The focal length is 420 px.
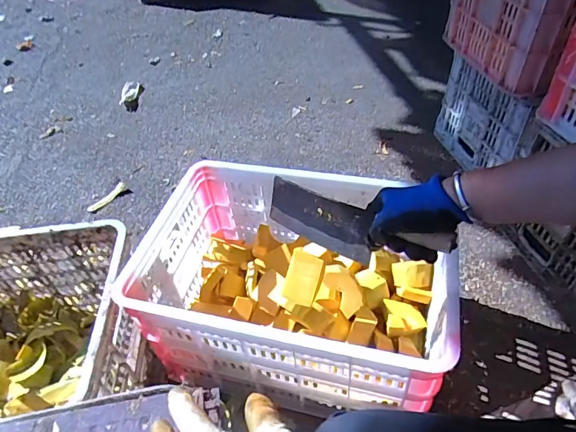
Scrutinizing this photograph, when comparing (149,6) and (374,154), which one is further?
(149,6)

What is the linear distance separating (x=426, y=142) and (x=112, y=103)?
46.20 inches

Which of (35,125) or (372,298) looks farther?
(35,125)

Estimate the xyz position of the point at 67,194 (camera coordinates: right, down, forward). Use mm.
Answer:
(-679, -67, 1304)

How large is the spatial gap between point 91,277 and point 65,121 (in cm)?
94.4

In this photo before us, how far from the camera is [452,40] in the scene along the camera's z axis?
1058mm

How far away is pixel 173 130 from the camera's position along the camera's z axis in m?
1.46

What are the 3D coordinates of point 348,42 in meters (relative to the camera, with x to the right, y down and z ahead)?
(0.230, -0.662, 1.614)

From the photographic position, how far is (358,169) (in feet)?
4.07

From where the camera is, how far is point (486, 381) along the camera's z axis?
0.80 metres

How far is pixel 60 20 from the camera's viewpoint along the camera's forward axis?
7.288 ft

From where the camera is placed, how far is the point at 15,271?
33.38 inches

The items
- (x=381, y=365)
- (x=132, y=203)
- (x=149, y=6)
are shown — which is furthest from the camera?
(x=149, y=6)

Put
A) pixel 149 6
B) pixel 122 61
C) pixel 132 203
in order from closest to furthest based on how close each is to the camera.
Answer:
pixel 132 203 < pixel 122 61 < pixel 149 6

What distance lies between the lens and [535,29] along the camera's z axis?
2.661 feet

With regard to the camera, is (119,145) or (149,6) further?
(149,6)

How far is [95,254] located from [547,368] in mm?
906

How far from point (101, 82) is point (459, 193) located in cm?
169.1

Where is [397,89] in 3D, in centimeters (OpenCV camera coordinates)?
(37.5, -43.6, 145.4)

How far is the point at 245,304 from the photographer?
840 mm

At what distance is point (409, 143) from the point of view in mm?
1290

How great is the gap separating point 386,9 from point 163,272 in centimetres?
141.4

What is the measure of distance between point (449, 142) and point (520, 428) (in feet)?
3.12
